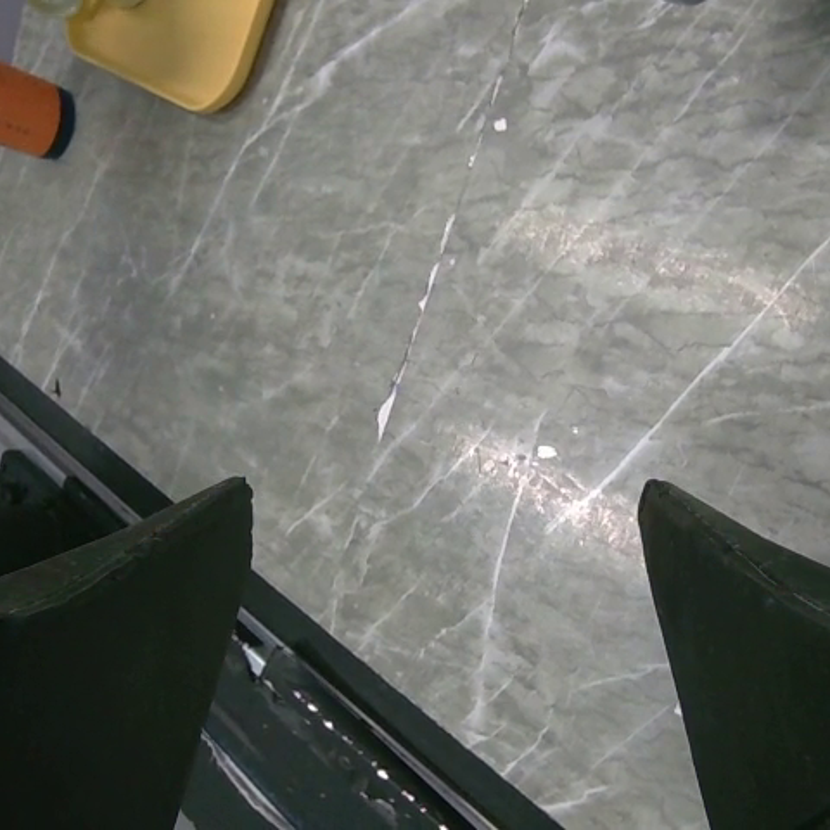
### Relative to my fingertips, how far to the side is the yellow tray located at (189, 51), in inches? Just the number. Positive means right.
-6.8

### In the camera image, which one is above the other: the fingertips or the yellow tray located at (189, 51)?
the yellow tray located at (189, 51)

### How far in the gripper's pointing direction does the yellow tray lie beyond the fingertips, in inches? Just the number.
14.1

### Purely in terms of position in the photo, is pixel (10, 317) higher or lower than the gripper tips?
higher

